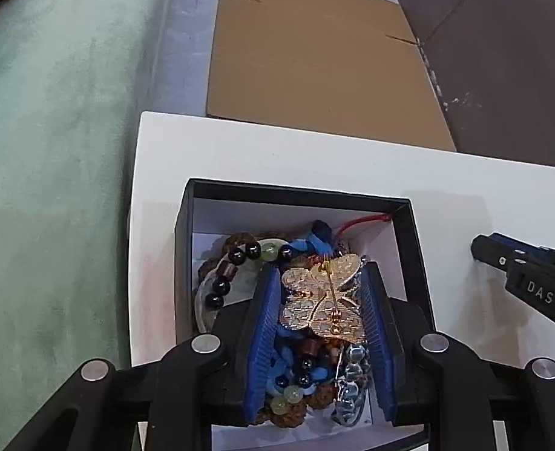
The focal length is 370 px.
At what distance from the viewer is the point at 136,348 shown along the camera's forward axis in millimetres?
164

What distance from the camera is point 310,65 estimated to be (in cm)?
91.2

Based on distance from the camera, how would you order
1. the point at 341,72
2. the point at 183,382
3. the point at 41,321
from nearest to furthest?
the point at 183,382 → the point at 41,321 → the point at 341,72

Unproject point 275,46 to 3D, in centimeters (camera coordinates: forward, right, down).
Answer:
(89.7, -1.4, -46.4)

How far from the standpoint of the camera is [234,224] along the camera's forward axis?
0.172 m

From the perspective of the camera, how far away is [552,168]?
339 millimetres

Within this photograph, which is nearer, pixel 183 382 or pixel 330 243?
pixel 183 382

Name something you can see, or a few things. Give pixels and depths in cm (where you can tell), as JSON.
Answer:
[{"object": "gold butterfly brooch", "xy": [318, 298], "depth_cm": 13.2}, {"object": "silver chain", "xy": [348, 380]}, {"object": "green cover", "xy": [16, 95], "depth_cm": 18.4}, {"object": "open black jewelry box", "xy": [191, 217]}]

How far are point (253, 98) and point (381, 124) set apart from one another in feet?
1.127

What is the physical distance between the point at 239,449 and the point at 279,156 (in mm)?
169

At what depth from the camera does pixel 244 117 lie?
0.793m

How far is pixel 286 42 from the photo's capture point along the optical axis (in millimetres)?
918

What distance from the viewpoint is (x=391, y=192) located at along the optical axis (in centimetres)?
25.0

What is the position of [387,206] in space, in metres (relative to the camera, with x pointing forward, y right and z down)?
(0.173, 0.052, -0.009)

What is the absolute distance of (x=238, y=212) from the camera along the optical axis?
0.534ft

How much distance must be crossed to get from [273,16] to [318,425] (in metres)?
1.038

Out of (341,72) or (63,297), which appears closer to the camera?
(63,297)

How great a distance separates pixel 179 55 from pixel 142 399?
2.840ft
